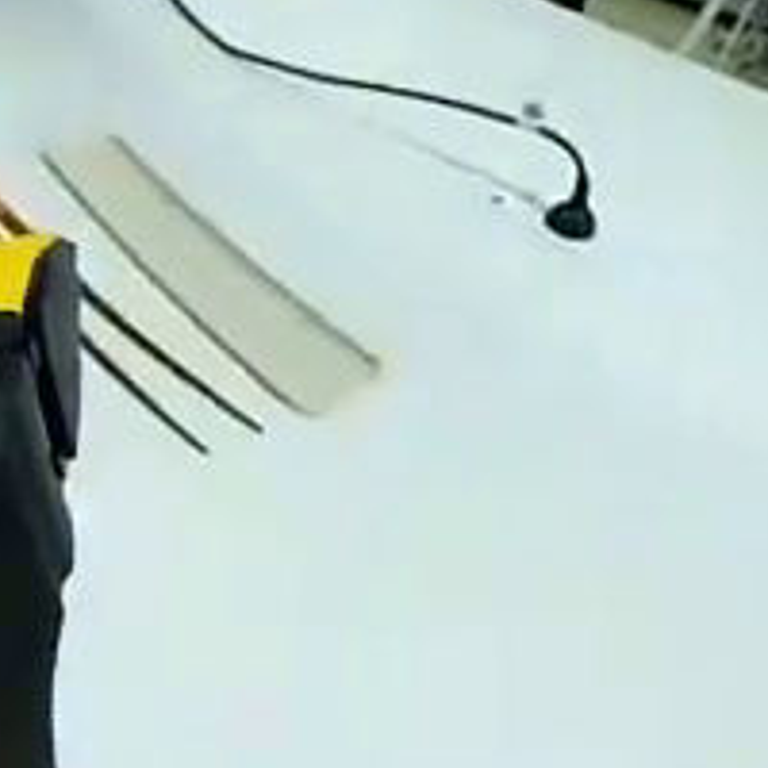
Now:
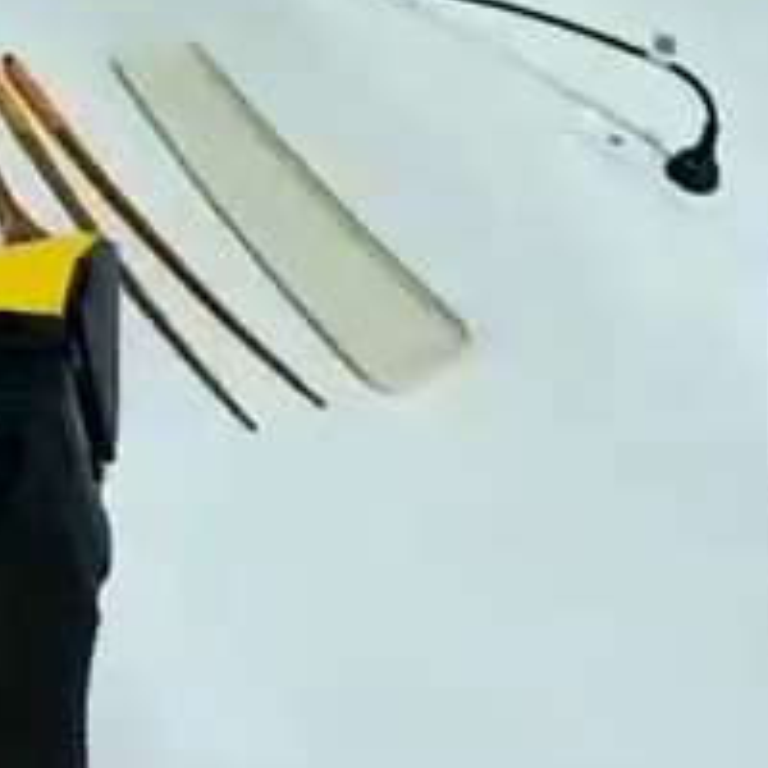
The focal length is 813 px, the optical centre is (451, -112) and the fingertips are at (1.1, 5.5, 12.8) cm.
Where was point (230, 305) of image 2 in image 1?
[168, 351]
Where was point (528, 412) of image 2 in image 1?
[438, 428]
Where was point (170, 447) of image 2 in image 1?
[126, 467]
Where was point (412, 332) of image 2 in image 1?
[330, 367]
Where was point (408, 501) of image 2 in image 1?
[341, 503]
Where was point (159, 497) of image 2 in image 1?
[125, 510]
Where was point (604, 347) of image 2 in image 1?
[502, 372]
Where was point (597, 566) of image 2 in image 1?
[515, 552]
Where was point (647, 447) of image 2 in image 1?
[549, 453]
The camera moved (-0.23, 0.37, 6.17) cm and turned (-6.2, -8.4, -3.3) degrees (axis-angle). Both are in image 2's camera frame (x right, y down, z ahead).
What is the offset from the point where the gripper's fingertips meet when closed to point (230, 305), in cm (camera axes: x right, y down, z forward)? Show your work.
In image 1: (168, 351)
Lens distortion: too large to triangulate
Depth ≈ 28.0 cm
Right of the camera ≈ -8.7 cm
Down from the camera ≈ 16.4 cm
Offset = (right, down, depth) - fingertips = (-8.7, 16.4, 28.0) - (1.1, 5.5, 12.8) = (-9.8, 10.9, 15.2) cm
Is that point where the fingertips would close? no
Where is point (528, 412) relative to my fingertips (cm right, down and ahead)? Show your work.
In image 1: (438, 428)
Lens distortion: too large to triangulate
Depth ≈ 27.0 cm
Right of the camera ≈ 3.0 cm
Down from the camera ≈ 20.7 cm
Offset = (right, down, depth) - fingertips = (3.0, 20.7, 27.0) - (1.1, 5.5, 12.8) = (1.9, 15.2, 14.2) cm
Is that point where the fingertips would close? no
